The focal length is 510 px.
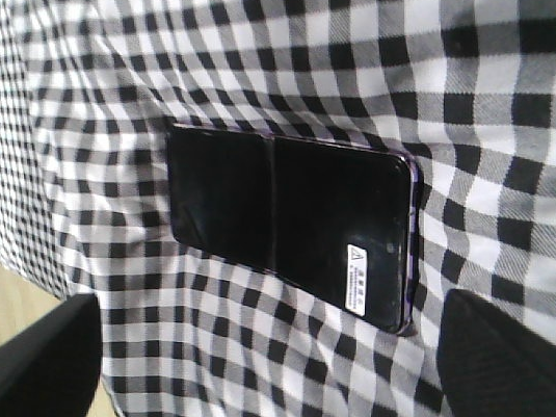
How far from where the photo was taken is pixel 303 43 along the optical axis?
0.619 ft

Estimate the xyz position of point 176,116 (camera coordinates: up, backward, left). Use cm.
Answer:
(5.3, -29.6, 5.9)

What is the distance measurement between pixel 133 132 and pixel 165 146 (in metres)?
0.021

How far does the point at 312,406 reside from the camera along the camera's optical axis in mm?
232

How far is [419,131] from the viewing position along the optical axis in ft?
0.567

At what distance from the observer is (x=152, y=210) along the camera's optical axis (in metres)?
0.315

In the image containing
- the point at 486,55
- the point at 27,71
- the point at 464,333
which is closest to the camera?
the point at 464,333

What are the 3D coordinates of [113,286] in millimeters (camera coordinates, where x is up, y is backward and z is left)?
(-47, -311, 99)

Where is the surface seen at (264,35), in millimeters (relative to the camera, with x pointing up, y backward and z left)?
(68, -202, 5)

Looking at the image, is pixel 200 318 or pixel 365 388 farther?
pixel 200 318

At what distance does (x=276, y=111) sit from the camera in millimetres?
227

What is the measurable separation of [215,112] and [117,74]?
0.230 feet

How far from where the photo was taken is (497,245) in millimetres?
163

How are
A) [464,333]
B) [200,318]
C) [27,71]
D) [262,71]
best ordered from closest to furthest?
[464,333]
[262,71]
[200,318]
[27,71]

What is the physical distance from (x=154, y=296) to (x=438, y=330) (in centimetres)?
18.3

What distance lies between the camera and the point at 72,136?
1.049 feet

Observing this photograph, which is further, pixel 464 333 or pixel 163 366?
pixel 163 366

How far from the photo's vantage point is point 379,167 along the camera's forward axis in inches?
7.84

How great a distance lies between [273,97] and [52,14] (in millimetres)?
179

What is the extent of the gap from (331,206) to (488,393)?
0.460 feet

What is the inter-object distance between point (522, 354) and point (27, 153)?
62.2cm

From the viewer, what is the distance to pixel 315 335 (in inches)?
9.61

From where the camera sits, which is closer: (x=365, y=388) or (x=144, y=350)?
(x=365, y=388)
